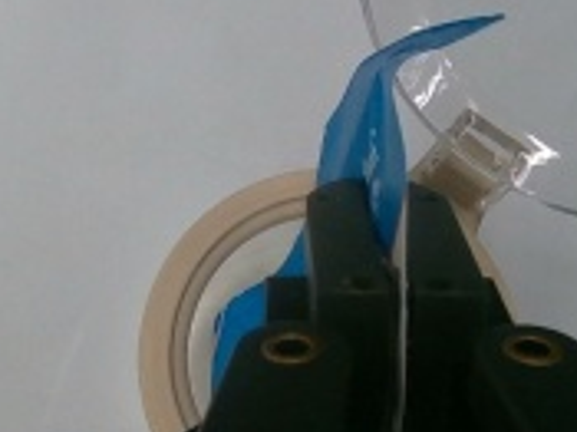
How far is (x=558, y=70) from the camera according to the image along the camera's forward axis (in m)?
0.276

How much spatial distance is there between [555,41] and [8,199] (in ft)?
0.691

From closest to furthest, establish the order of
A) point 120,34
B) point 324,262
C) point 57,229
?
point 324,262
point 57,229
point 120,34

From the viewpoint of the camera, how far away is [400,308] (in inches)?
3.44

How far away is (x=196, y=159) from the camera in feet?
0.831

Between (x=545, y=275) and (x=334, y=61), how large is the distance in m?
0.110

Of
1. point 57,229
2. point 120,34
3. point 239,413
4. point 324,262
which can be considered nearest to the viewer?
point 239,413

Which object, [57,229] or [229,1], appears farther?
[229,1]

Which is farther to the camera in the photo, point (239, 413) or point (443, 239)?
point (443, 239)

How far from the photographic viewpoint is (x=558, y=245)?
0.835ft

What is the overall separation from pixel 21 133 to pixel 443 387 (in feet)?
0.671

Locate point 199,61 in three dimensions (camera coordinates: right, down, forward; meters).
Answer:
(-0.032, -0.056, 0.264)

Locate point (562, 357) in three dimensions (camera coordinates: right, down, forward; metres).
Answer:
(0.030, 0.015, 0.075)

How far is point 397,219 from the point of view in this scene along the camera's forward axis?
10.4cm

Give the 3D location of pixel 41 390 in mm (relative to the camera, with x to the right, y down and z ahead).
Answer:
(-78, 56, 228)

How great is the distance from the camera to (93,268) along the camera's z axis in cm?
24.0

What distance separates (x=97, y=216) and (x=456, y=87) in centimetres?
14.8

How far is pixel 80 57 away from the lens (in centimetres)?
26.1

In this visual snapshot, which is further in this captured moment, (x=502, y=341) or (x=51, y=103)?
(x=51, y=103)

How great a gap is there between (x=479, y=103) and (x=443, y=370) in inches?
2.75

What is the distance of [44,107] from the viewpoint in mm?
254

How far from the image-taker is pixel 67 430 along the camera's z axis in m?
0.225
